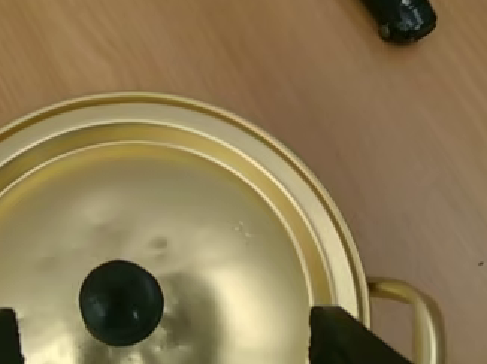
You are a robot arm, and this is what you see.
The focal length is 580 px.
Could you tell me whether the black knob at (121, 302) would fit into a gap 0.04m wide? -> Yep.
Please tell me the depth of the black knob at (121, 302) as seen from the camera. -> The black knob at (121, 302) sits about 17.6cm away.
